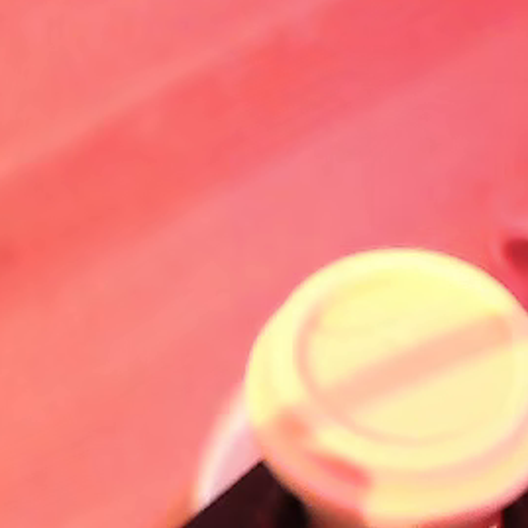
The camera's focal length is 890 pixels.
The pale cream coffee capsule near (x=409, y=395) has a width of 3.3 cm.
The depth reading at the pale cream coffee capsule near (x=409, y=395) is 9.6 cm.
